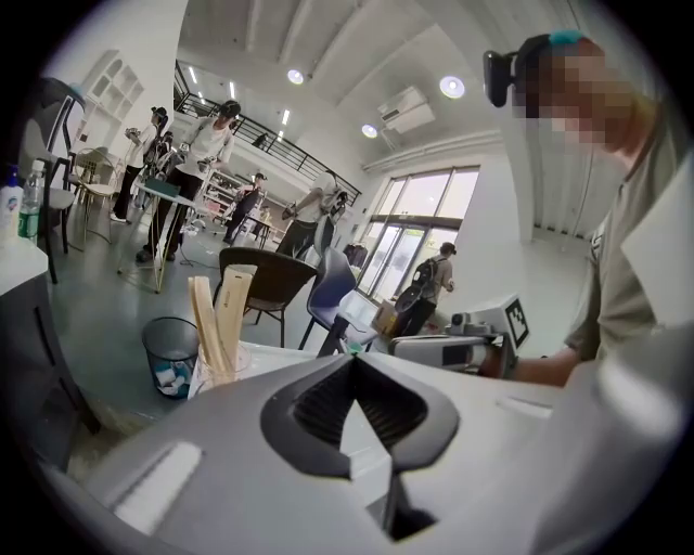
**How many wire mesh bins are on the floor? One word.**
One

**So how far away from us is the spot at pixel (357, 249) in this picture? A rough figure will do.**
About 16 ft

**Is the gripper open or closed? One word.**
Open

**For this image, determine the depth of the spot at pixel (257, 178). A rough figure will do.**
About 9 ft

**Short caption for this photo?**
People working in a bright, high-ceilinged room

